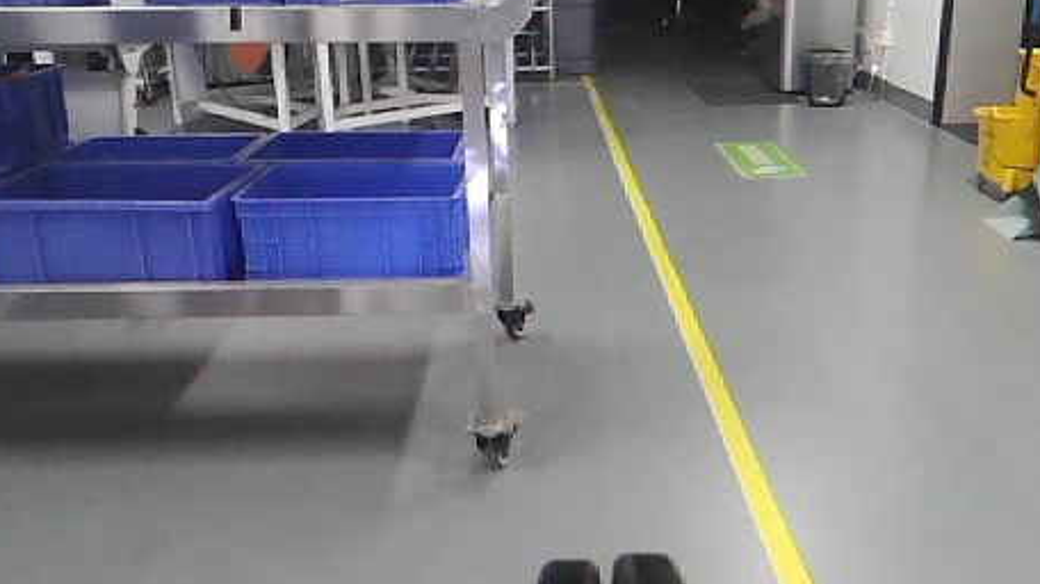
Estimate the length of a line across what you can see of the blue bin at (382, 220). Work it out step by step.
Physical size ≈ 36.4 cm
Endpoints: (240, 220), (466, 220)
Size in the image = 466 − 240 = 226 px
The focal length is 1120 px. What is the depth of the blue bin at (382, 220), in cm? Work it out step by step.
Distance from the camera = focal length × physical size ÷ size in the image = 1120 × 36.4 ÷ 226 = 180.4 cm
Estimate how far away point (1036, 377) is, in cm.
251.9
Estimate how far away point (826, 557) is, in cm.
181.4
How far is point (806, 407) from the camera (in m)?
2.382
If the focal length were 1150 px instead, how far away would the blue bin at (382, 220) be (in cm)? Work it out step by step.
Distance from the camera = focal length × physical size ÷ size in the image = 1150 × 36.4 ÷ 226 = 185.2 cm
